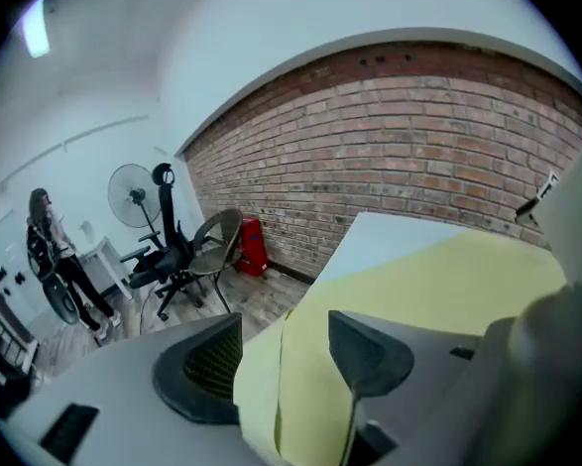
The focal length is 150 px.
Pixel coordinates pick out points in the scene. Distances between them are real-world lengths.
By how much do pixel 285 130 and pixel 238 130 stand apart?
18.23 inches

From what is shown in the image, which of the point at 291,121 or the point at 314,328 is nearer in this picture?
the point at 314,328

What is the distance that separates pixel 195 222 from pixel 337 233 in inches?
89.34

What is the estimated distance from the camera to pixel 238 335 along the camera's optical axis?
0.081 m

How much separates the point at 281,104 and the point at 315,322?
1041mm

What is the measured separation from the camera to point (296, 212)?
3.372 ft

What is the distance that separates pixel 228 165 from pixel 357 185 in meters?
1.134

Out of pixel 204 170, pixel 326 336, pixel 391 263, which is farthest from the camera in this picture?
pixel 204 170

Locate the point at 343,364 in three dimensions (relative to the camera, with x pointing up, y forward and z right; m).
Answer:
(-0.081, 0.072, 0.033)

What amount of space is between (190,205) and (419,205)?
268.0cm

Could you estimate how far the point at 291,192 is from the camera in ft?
3.246

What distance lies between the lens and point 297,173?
88.9cm

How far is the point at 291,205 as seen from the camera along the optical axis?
3.400ft

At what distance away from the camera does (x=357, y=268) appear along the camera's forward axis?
27.7 centimetres

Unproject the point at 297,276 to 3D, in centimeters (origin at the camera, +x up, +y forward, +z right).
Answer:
(-39.1, 132.1, 6.3)

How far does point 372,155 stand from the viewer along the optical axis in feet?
1.987

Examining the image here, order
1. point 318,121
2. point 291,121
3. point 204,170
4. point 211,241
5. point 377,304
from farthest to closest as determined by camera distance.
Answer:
point 211,241, point 204,170, point 291,121, point 318,121, point 377,304

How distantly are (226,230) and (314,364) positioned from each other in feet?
4.053

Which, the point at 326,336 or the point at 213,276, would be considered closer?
the point at 326,336

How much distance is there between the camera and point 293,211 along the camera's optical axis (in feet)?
3.421

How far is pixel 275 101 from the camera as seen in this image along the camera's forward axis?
0.744 m

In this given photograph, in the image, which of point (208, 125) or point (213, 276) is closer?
point (213, 276)

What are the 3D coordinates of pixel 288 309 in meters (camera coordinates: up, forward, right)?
(-0.582, 1.053, -0.021)
